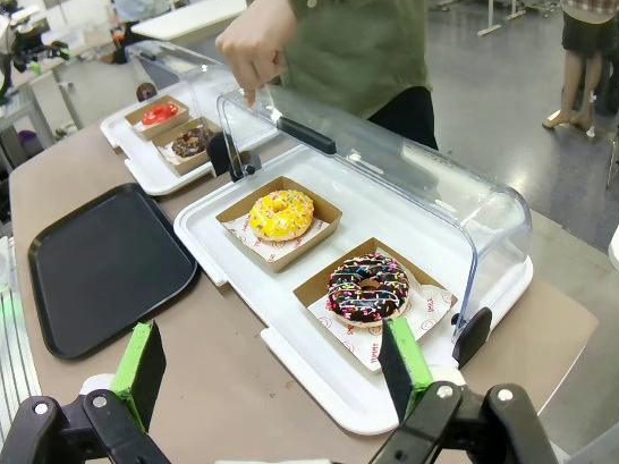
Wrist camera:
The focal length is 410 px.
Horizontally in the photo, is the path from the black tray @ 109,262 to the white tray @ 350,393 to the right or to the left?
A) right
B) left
A) right
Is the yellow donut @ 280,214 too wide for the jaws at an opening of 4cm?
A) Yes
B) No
A) Yes
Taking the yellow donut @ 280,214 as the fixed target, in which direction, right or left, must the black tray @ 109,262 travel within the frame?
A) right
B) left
A) right
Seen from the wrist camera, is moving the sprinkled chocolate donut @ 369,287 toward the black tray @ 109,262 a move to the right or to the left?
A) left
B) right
A) left
